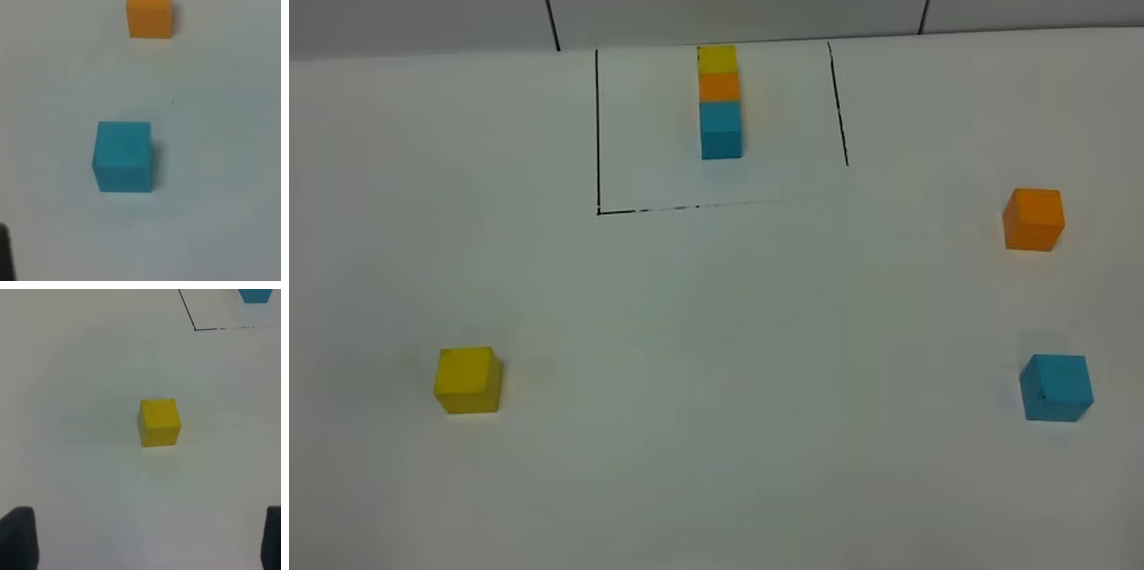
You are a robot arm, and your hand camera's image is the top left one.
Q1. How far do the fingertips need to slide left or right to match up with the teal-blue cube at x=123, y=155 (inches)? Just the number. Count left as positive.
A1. +1.2

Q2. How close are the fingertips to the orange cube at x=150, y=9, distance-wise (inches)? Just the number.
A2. 14.8

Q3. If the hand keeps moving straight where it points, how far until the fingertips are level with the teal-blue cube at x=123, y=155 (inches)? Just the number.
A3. 9.3

